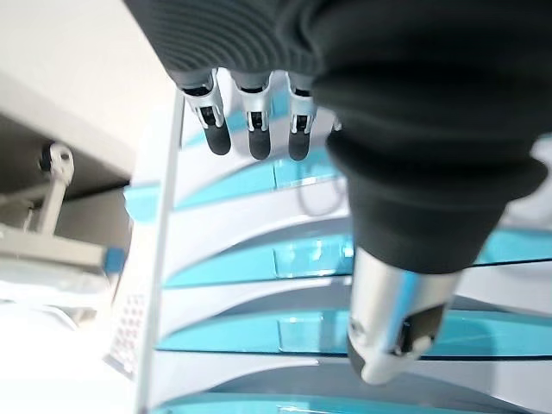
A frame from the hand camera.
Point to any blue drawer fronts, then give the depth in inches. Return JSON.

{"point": [310, 258], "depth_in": 9.6}

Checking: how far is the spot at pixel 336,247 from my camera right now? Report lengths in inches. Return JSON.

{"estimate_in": 9.3}

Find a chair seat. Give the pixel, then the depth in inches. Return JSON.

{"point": null, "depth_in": null}

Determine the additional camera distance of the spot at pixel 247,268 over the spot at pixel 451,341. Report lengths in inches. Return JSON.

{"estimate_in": 3.5}

